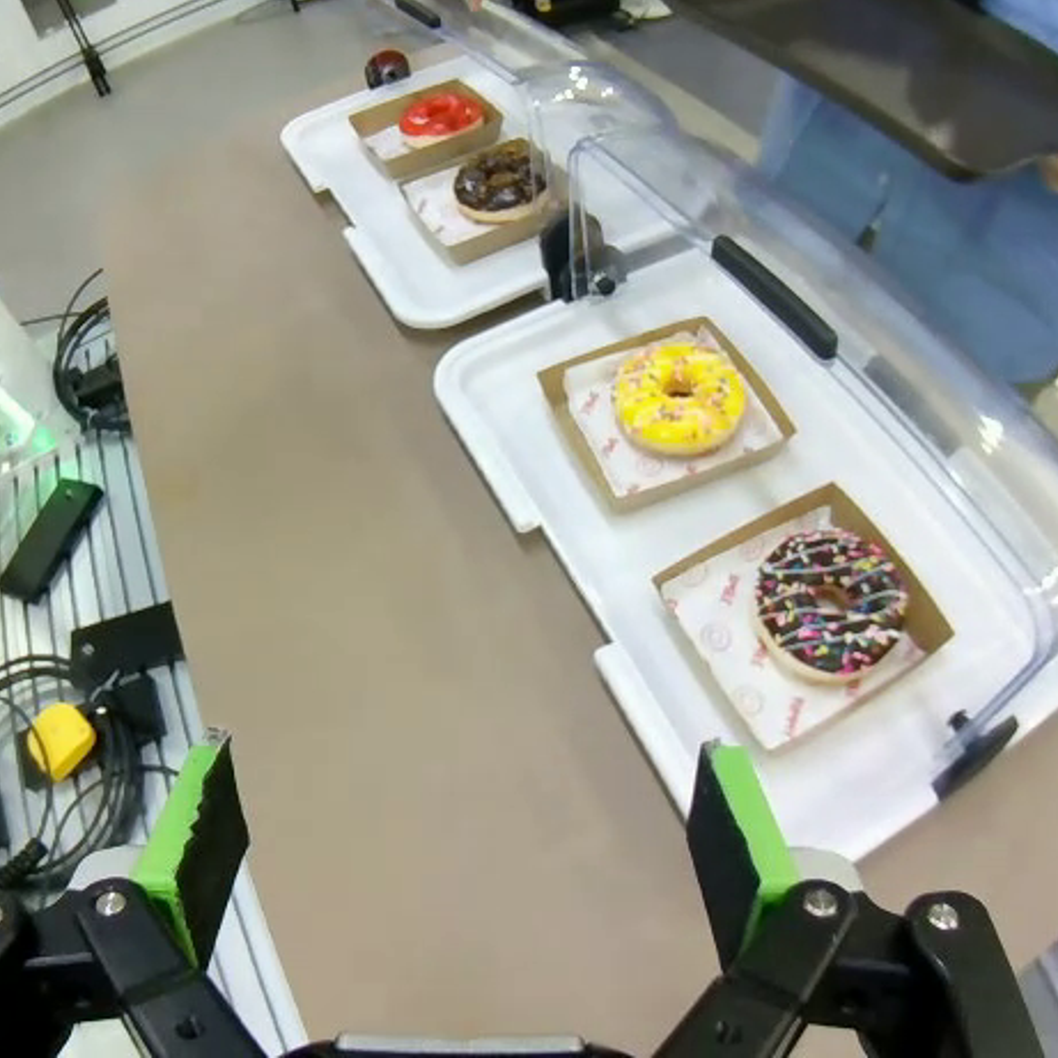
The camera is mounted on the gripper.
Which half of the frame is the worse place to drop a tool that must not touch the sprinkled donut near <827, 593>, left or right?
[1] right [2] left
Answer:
[1] right
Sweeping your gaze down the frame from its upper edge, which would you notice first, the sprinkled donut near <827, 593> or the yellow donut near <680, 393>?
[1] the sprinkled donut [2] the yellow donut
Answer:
[2] the yellow donut
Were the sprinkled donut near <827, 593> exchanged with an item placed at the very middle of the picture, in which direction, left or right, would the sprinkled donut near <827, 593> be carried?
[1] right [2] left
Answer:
[2] left
